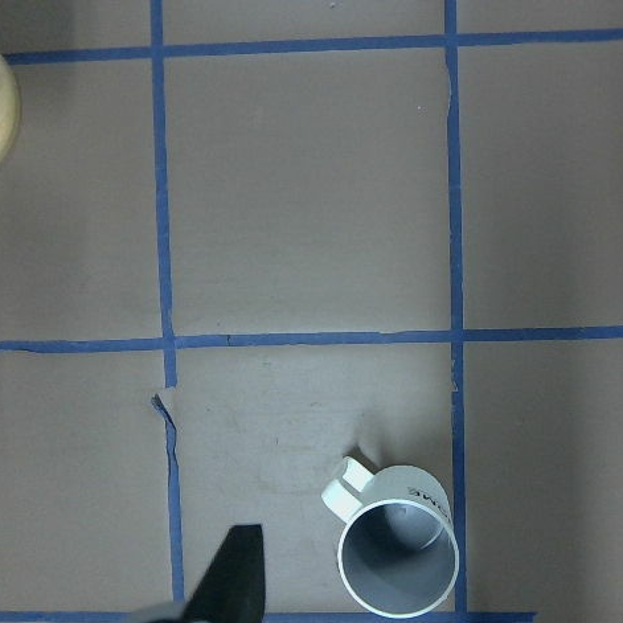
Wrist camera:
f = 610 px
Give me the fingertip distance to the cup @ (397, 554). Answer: 37.8 centimetres
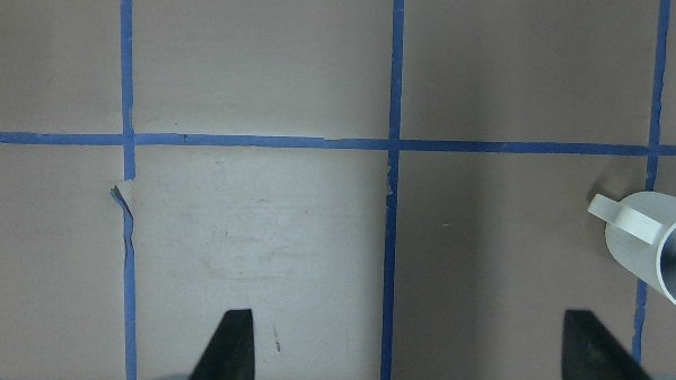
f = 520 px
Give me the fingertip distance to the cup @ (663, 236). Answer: 31.8 centimetres
